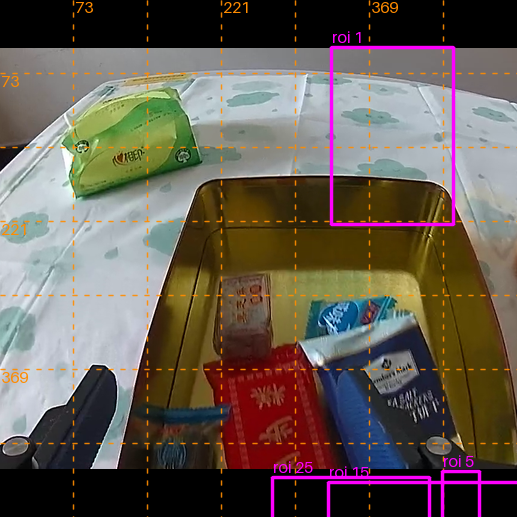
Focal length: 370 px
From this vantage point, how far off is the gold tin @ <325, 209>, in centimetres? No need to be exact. Roughly 26 centimetres.
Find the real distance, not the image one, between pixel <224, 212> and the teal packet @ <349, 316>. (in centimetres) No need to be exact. Roughly 13 centimetres.
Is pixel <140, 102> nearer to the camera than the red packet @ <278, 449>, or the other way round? The red packet @ <278, 449>.
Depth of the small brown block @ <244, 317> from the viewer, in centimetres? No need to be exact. Roughly 20 centimetres.
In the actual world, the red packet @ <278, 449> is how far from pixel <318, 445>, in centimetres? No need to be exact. Roughly 2 centimetres.
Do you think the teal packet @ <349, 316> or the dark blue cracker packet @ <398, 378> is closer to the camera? The dark blue cracker packet.
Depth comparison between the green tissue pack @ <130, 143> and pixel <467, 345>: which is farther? The green tissue pack @ <130, 143>.
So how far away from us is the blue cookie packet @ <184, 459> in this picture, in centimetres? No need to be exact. Roughly 15 centimetres.
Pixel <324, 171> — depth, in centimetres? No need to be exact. Roughly 34 centimetres.
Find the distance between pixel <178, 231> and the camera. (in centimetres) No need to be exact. Roughly 29 centimetres.
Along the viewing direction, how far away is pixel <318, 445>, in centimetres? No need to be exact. Roughly 16 centimetres.
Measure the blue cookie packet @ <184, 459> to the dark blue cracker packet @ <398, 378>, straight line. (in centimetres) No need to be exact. Roughly 11 centimetres.
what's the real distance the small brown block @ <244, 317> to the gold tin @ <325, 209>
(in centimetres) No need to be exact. Roughly 11 centimetres.
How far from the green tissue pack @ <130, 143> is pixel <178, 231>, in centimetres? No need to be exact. Roughly 11 centimetres.
